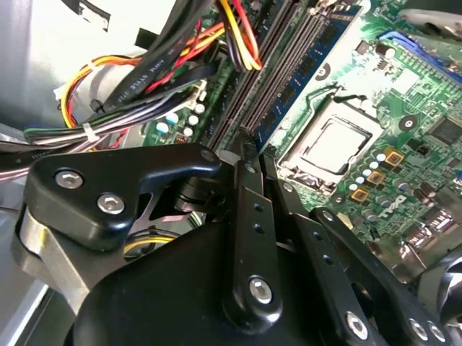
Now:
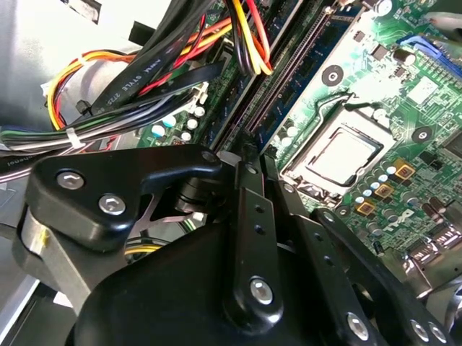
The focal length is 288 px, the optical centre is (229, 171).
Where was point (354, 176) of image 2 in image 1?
[347, 164]
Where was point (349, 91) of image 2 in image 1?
[336, 84]
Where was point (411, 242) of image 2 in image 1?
[405, 227]
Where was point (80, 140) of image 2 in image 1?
[95, 134]
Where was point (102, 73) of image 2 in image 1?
[109, 77]
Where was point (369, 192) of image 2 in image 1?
[361, 179]
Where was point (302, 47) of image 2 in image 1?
[291, 45]
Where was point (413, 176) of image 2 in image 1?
[402, 163]
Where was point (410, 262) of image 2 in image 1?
[406, 247]
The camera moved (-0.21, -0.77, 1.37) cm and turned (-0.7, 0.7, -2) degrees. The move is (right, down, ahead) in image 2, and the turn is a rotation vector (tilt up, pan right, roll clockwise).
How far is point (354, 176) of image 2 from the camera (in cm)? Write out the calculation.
In image 1: (347, 164)
Lens distortion: small
Without the rotation = (347, 164) rotated by (0.7, -0.7, 2) degrees = (343, 165)
Parallax in x = 343 - 354 = -11 px
Pixels from centre = 343 - 229 = 114 px
Depth = (focal length * move right - pixels from centre * move ahead) / parallax = (288 * (-0.21) - 114 * 1.37) / (-11) = (-60.48 - 156.18) / (-11) = -216.66 / (-11) = 19.7 cm
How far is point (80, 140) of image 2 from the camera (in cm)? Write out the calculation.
In image 1: (95, 134)
Lens distortion: small
Without the rotation = (95, 134) rotated by (0.7, -0.7, 2) degrees = (92, 125)
Parallax in y = 125 - 140 = -15 px
Pixels from centre = 125 - 171 = -46 px
Depth = (focal length * move down - pixels from centre * move ahead) / parallax = (288 * (-0.77) - (-46) * 1.37) / (-15) = (-221.76 - (-63.02)) / (-15) = -158.74 / (-15) = 10.6 cm
